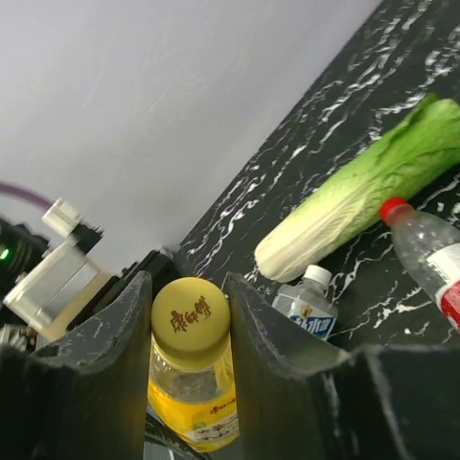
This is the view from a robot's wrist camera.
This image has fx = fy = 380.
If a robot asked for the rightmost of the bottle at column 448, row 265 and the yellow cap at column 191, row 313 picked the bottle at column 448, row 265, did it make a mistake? no
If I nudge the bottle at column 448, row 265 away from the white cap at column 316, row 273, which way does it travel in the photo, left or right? right
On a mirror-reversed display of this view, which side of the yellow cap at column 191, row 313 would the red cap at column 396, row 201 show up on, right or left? left
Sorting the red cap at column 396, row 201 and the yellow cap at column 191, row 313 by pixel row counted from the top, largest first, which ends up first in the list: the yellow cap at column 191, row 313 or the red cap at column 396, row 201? the yellow cap
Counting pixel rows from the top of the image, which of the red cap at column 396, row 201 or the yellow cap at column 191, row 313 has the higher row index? the yellow cap
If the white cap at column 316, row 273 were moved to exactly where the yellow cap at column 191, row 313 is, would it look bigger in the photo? yes
